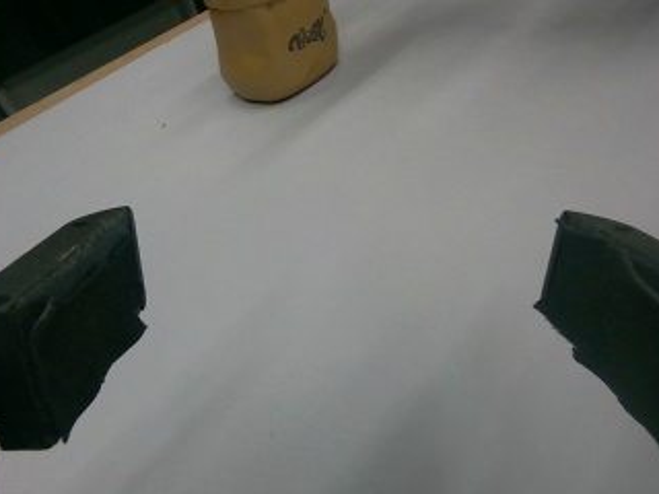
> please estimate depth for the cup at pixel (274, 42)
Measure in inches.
10.5 in
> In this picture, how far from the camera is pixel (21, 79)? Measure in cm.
141.0 cm
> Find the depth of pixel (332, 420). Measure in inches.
5.5 in
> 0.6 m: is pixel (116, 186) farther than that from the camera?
nope
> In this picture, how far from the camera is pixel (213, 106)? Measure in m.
0.315 m
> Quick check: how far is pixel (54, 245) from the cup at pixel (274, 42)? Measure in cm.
22.6 cm
